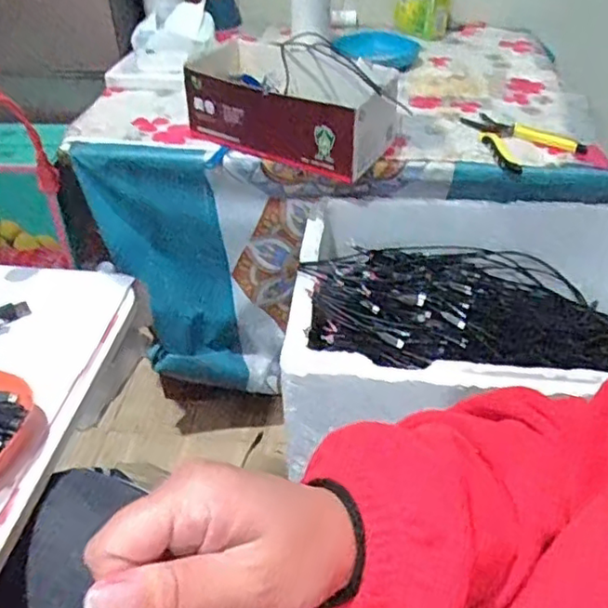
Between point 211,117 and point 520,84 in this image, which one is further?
point 520,84

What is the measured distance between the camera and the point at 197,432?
3.703 feet

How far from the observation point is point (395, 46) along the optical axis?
1030 millimetres

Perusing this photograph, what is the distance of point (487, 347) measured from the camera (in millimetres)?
705

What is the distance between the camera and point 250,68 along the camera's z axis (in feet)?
2.723

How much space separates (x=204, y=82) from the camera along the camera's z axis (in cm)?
76.8

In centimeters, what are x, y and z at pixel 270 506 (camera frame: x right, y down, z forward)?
(-1.3, 8.1, 25.4)

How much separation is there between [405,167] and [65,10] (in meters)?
0.596

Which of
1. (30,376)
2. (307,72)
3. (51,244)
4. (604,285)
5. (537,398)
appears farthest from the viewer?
(51,244)

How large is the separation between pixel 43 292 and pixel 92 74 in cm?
58.4

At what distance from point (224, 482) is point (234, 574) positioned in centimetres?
3.5

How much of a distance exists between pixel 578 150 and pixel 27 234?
31.86 inches

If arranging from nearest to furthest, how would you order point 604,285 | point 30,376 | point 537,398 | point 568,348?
point 537,398 → point 30,376 → point 568,348 → point 604,285

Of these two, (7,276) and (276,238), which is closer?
(7,276)

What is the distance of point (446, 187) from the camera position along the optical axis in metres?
0.819

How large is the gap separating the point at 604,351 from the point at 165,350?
625 mm

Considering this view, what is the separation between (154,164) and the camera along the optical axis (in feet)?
2.688

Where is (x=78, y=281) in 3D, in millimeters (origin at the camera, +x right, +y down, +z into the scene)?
(-224, -23, 629)

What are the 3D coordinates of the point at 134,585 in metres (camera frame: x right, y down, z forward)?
(-0.060, 0.100, 0.224)

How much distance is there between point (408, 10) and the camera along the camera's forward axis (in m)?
1.108

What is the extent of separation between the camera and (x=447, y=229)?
2.852 feet

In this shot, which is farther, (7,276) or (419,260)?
(419,260)

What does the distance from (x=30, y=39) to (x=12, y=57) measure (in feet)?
0.175
